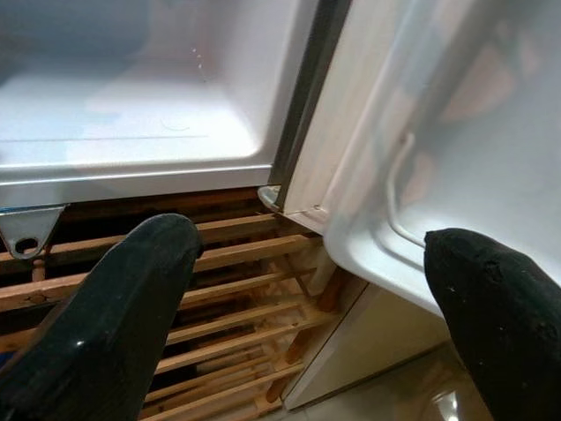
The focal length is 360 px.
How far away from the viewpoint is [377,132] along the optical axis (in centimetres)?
20.7

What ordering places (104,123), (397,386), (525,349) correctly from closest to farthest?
(525,349) < (104,123) < (397,386)

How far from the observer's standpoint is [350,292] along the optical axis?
0.470m

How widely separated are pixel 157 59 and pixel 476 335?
0.432 meters

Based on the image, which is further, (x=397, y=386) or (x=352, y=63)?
(x=397, y=386)

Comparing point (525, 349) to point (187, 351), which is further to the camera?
point (187, 351)

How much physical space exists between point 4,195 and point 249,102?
0.213 metres

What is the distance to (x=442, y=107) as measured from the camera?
0.204 metres

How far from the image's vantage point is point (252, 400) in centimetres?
79.2

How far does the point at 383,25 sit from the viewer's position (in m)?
0.195

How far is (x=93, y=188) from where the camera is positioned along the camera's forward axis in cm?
26.3

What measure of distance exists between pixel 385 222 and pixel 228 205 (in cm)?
15.8

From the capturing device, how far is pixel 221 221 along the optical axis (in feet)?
1.000

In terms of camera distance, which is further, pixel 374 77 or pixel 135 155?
pixel 135 155

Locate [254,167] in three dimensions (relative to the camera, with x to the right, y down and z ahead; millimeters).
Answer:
(-23, -39, 318)

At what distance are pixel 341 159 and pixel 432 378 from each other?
925 millimetres

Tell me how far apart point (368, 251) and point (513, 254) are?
155 millimetres

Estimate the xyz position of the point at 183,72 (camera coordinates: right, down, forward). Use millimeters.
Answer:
(-112, -160, 410)

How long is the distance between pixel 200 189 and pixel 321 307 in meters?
0.283

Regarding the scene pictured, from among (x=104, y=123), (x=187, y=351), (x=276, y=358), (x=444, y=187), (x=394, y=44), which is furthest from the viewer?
(x=276, y=358)

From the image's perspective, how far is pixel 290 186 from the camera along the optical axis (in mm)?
283

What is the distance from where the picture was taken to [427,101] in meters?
0.183

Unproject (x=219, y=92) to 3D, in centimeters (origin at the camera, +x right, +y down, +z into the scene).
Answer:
(-6.9, -13.3, 39.6)
